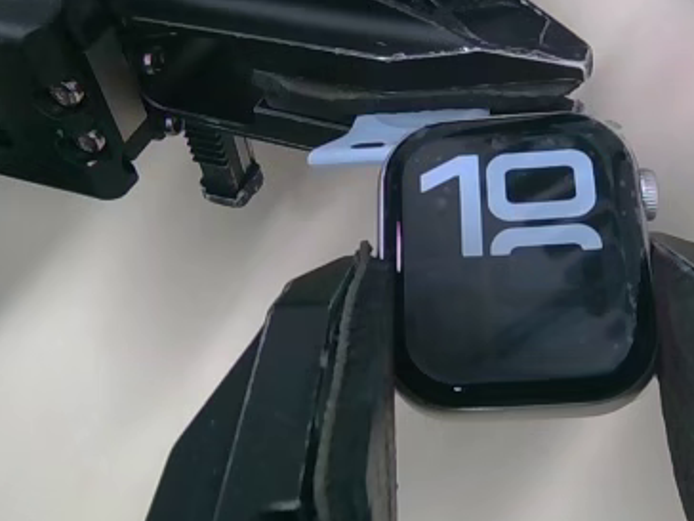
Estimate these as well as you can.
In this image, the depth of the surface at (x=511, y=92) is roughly eleven centimetres.
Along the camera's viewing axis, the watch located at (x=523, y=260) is ten centimetres out.
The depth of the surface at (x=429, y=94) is eleven centimetres.
